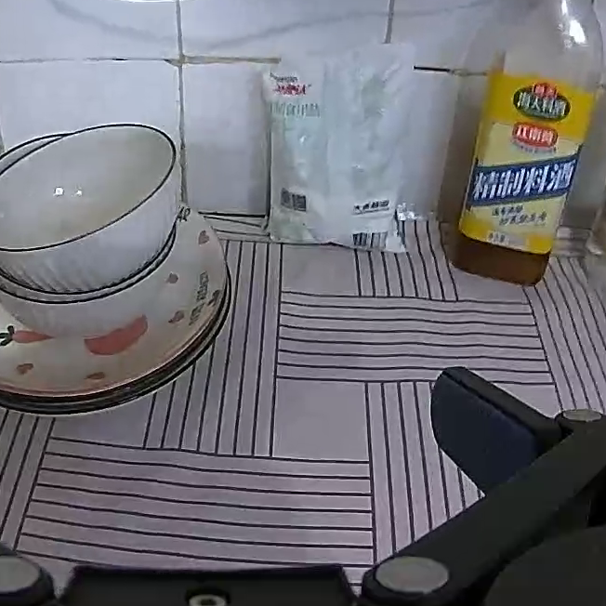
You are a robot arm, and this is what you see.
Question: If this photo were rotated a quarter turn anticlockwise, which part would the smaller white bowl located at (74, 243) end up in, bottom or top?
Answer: bottom

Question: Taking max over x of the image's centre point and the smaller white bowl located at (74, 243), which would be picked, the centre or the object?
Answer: the centre

